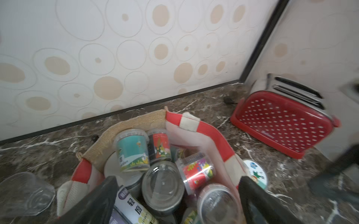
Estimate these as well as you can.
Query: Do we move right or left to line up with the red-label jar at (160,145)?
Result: left
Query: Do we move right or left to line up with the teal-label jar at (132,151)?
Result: left
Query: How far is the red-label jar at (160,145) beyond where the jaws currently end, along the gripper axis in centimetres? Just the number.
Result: 15.5
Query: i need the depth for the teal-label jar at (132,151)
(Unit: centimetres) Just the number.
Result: 22.3
